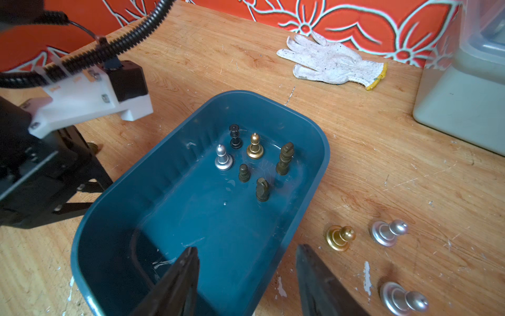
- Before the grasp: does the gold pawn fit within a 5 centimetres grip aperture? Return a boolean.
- True
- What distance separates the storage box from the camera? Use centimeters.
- Approx. 21.8 centimetres
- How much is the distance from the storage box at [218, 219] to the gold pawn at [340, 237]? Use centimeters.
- Approx. 13.6 centimetres
